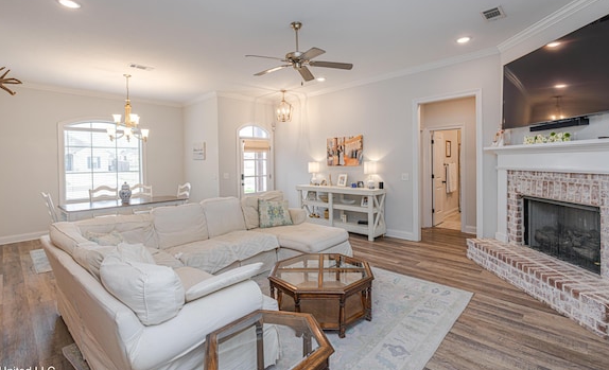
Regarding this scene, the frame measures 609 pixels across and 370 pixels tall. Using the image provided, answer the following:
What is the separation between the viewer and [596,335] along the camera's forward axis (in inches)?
91.7

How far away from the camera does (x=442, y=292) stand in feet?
10.3

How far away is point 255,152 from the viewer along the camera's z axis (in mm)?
7160

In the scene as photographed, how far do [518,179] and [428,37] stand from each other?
83.5 inches

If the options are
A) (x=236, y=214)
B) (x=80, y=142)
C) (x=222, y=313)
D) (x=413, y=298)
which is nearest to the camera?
(x=222, y=313)

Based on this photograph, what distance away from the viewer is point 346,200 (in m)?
5.95

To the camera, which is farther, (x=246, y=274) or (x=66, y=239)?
(x=66, y=239)

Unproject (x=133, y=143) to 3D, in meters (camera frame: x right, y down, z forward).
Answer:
(-3.86, -0.93, 7.02)

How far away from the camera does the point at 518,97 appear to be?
12.4ft

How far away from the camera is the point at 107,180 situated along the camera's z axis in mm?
6679

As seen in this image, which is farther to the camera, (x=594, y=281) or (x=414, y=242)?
(x=414, y=242)

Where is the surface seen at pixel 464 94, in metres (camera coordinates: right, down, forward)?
(2.38, -1.34, 4.55)

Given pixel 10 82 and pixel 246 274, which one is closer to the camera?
pixel 246 274

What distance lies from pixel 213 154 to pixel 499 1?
5.40 meters

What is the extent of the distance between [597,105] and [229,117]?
5.82 m

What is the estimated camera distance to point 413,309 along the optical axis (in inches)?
110

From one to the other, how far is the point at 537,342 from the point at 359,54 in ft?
12.6

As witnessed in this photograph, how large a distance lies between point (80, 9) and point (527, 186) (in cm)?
524

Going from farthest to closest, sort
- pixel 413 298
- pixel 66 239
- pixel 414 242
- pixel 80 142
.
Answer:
pixel 80 142 > pixel 414 242 > pixel 413 298 > pixel 66 239

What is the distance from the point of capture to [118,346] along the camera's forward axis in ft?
4.82

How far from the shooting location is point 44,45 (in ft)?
13.0

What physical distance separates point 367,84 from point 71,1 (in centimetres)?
433

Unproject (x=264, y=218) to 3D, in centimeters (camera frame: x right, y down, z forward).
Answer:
(-55, 47, 430)
